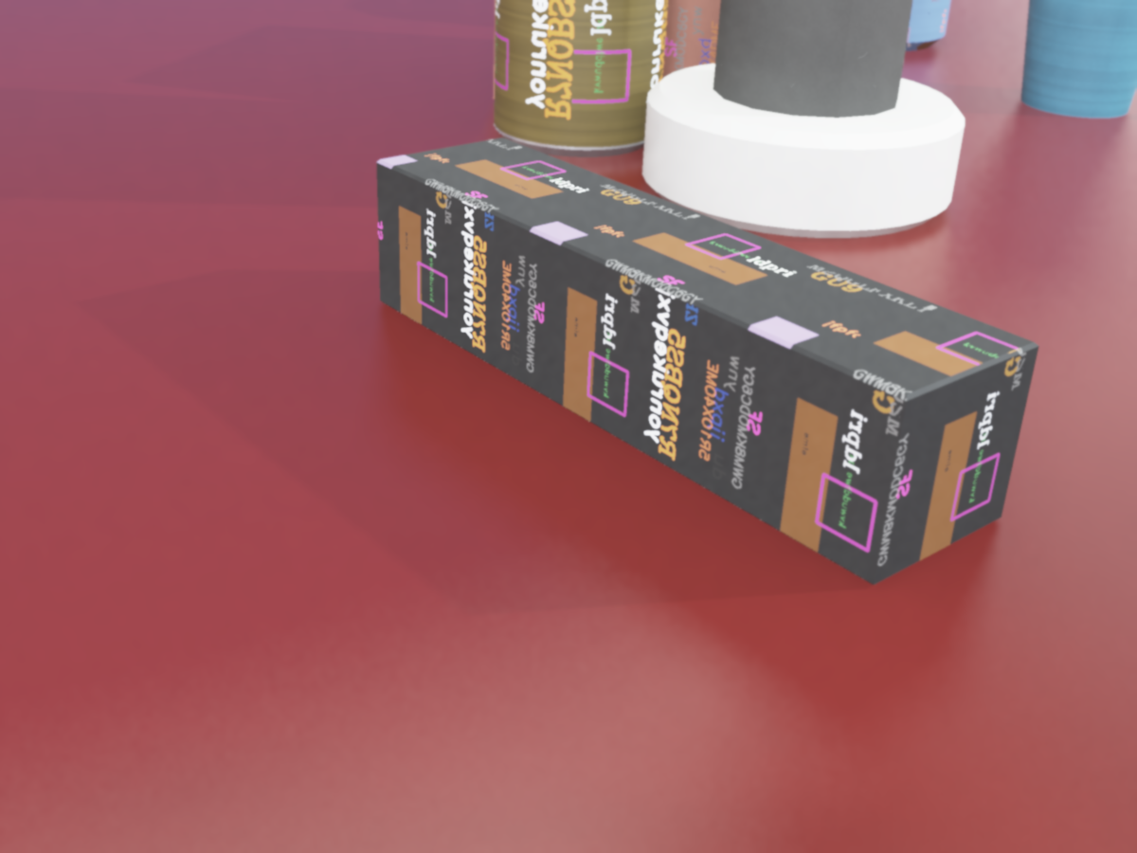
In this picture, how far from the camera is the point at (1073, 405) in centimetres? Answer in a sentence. Relative to the camera, the point at (1073, 405) sits at a depth of 34.0 cm.
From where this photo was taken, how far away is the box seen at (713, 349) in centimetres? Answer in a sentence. From the lens, the box seen at (713, 349) is about 27.9 cm away.
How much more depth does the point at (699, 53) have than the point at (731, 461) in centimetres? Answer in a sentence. How much farther the point at (699, 53) is than the point at (731, 461) from the camera: 27.2 cm.
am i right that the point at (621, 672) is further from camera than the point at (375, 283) no
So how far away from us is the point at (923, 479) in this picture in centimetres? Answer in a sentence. The z-distance from the camera to the point at (923, 479) is 25.9 cm.
